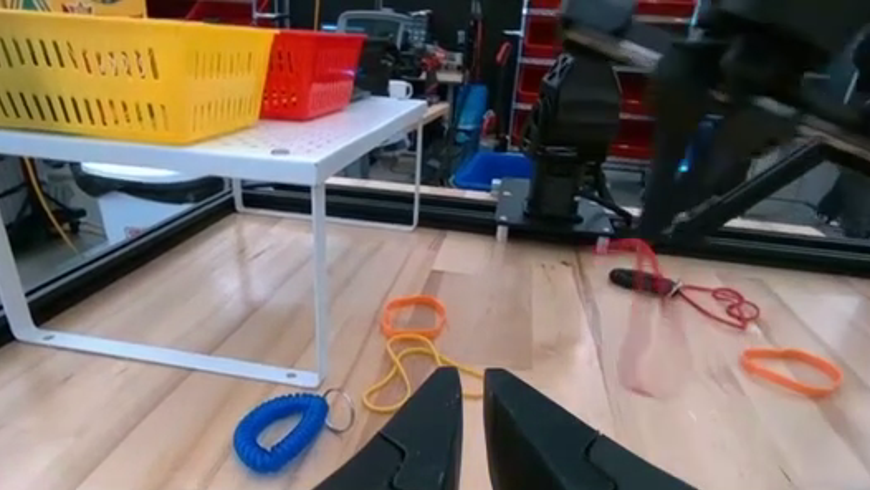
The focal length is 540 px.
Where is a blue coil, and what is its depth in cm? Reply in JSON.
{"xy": [267, 461], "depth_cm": 25.5}
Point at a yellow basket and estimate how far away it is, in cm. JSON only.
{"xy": [128, 80], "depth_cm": 25.1}
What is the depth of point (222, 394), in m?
0.314
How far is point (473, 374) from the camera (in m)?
0.347
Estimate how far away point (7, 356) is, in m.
0.334
